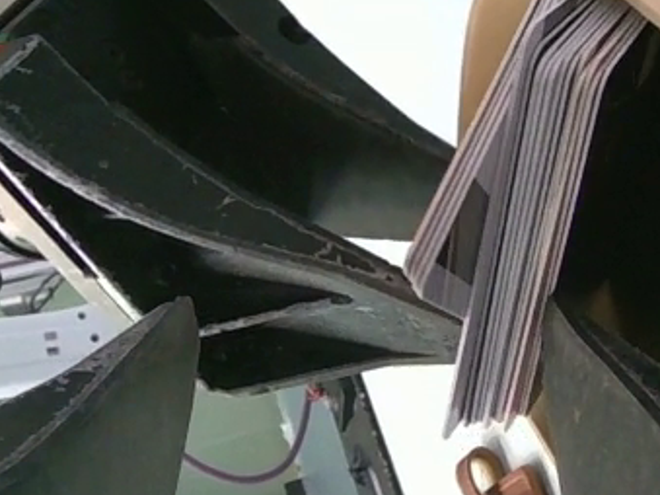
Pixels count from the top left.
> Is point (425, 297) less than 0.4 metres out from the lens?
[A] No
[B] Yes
[B]
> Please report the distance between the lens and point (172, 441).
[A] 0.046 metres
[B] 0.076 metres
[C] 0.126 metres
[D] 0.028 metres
[C]
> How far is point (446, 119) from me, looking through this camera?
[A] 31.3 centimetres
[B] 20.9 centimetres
[A]
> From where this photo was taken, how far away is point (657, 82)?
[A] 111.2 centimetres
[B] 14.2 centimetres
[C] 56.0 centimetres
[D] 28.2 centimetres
[B]
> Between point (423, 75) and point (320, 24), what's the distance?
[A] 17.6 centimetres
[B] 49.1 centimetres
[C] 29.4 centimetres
[A]
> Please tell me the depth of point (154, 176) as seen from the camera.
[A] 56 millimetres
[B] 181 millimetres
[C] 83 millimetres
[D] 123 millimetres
[B]
